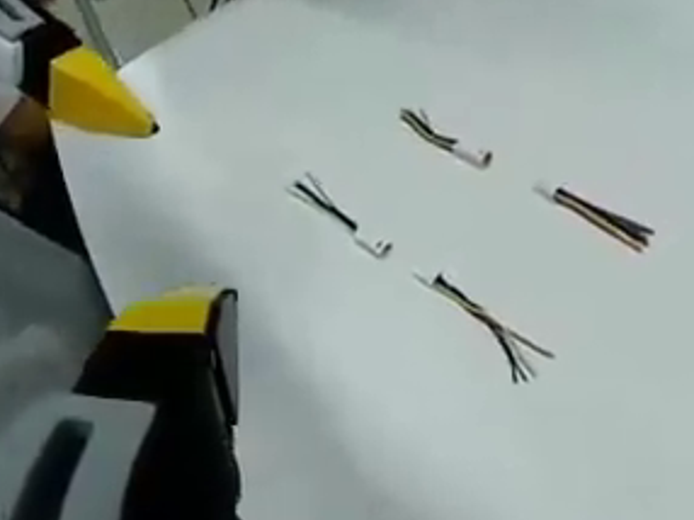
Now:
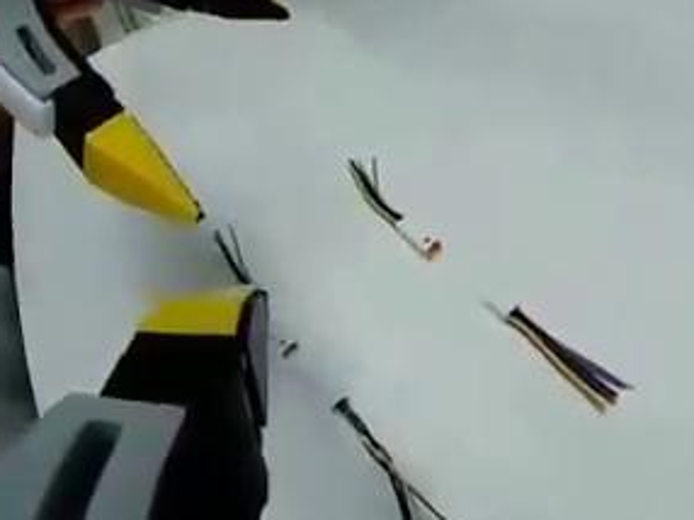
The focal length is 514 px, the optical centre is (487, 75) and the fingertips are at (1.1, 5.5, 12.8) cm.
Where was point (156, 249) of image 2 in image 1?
[239, 204]
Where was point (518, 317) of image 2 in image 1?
[562, 194]
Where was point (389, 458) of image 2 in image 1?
[488, 313]
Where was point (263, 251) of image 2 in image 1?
[342, 188]
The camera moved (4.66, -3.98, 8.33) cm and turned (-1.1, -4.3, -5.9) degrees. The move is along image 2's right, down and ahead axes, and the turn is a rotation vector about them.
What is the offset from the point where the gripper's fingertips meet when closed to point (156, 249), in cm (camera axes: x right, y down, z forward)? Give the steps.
Match in image 1: (239, 204)
Lens distortion: too large to triangulate
Depth ≈ 25.7 cm
Right of the camera ≈ -20.6 cm
Down from the camera ≈ 10.8 cm
Offset = (right, down, depth) − fingertips = (-20.6, 10.8, 25.7) − (1.1, 5.5, 12.8) = (-21.7, 5.3, 12.9) cm
If I closed now, would that point be between the fingertips? no
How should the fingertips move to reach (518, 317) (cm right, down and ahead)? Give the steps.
Match in image 1: (562, 194)
Lens distortion: too large to triangulate
Depth ≈ 22.3 cm
Right of the camera ≈ 1.4 cm
Down from the camera ≈ 11.4 cm
Offset = (right, down, depth) − fingertips = (1.4, 11.4, 22.3) − (1.1, 5.5, 12.8) = (0.3, 5.9, 9.5) cm
If I closed now, would that point be between the fingertips? no
